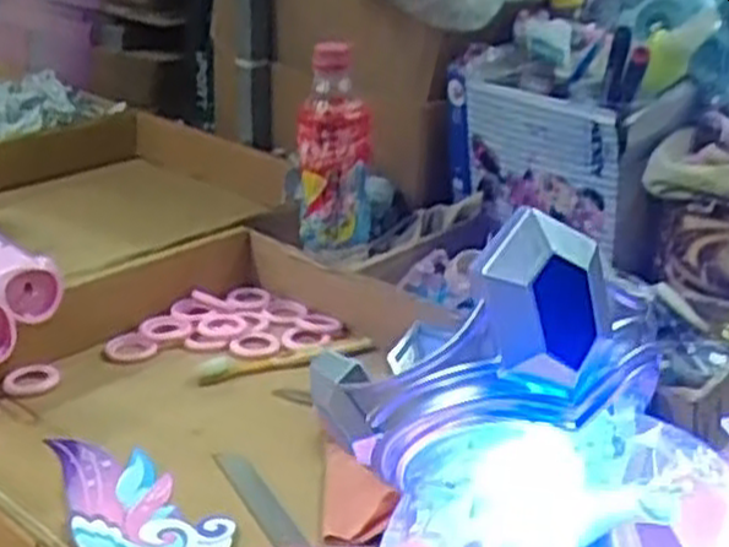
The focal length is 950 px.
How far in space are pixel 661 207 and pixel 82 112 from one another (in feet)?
2.165

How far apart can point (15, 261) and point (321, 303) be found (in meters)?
0.249

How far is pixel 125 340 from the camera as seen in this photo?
0.699 metres

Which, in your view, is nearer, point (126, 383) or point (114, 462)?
point (114, 462)

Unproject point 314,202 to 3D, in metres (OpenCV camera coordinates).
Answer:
(-0.041, -0.057, 0.771)

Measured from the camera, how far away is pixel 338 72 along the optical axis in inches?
29.19

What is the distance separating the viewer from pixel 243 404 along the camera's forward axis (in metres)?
0.629

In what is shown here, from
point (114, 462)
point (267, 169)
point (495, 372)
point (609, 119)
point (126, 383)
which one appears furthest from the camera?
point (267, 169)

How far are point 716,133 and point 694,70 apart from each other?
7.2cm

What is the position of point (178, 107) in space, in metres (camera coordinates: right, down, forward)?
(-0.230, -0.205, 1.177)

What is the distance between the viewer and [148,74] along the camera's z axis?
119.7cm

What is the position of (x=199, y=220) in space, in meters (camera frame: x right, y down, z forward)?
(-0.174, -0.056, 1.004)

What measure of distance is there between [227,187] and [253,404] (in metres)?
0.396

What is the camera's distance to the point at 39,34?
3.959 ft

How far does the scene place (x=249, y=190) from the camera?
3.170ft

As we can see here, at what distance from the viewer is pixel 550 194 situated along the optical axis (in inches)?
31.84

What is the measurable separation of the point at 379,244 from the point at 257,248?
122mm

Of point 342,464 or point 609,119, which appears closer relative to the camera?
point 342,464

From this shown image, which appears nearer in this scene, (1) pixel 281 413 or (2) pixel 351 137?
(1) pixel 281 413

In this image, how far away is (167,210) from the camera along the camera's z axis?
1015mm

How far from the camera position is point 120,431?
60.1 centimetres

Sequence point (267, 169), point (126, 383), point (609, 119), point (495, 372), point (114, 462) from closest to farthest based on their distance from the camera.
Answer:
1. point (495, 372)
2. point (114, 462)
3. point (126, 383)
4. point (609, 119)
5. point (267, 169)

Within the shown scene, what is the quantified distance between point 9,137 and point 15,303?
42.9 cm
